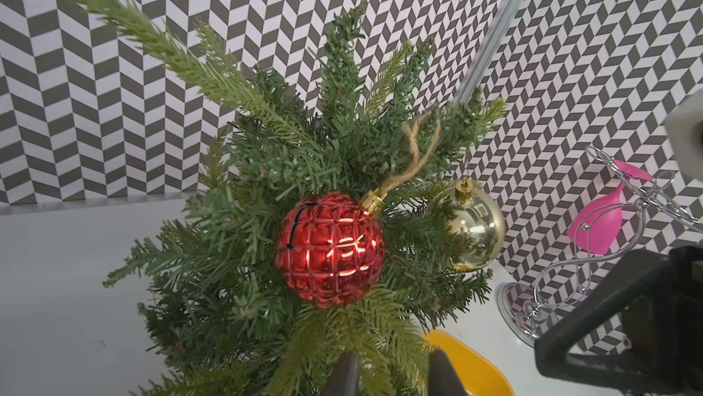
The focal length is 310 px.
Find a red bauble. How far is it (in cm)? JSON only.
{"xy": [329, 246], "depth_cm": 14.2}
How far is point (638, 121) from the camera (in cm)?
59.1
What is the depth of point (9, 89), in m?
0.357
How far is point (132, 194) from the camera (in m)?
0.513
